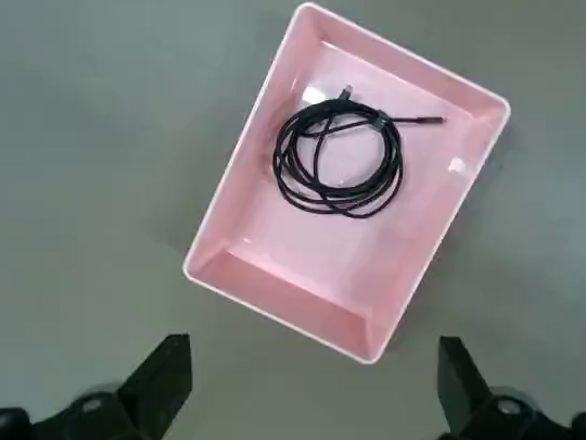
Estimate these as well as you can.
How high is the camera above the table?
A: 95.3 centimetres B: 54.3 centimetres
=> B
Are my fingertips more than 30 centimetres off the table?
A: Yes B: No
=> A
